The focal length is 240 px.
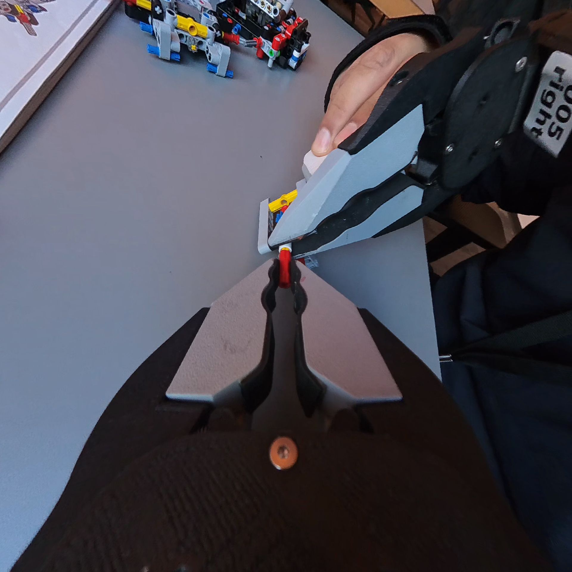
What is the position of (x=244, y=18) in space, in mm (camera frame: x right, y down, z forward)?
(-46, -296, 265)

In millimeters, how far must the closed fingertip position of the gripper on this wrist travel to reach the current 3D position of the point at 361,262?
98

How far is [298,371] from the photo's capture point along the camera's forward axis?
0.247ft

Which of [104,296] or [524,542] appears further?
[104,296]

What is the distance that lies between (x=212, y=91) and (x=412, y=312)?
272mm

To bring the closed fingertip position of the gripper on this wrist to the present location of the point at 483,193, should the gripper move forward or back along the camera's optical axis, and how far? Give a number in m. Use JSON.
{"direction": "forward", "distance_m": 0.166}

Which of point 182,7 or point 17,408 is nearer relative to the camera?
point 17,408

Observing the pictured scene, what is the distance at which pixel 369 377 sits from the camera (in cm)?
6.9

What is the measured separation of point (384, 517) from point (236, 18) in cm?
40.1

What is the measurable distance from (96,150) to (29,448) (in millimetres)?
162

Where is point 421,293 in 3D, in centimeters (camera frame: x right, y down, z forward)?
(13.7, 0.8, 24.3)

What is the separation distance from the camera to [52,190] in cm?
13.3

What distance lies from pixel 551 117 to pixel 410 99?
78mm

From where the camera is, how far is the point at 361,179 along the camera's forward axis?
0.13 m

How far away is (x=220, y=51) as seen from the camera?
0.21 meters

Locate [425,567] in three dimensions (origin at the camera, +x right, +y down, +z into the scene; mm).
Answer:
(22, 44, 37)

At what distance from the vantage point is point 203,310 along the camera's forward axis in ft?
0.31

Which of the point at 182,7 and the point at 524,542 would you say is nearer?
the point at 524,542

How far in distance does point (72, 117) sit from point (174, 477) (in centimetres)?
21.2

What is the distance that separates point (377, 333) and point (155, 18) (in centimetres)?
28.8

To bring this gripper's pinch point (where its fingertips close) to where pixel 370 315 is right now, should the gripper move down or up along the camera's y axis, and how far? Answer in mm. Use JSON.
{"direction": "down", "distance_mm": 26}

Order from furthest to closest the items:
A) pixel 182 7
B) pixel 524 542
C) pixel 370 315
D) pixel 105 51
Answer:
pixel 182 7, pixel 105 51, pixel 370 315, pixel 524 542

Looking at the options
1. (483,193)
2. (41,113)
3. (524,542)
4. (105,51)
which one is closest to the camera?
(524,542)

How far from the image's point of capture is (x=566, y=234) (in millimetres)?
209

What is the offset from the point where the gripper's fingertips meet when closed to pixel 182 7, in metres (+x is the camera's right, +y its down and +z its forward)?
(-0.086, -0.218, 0.049)

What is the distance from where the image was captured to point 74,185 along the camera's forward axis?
0.14 metres

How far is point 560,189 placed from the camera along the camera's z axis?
24.0 centimetres
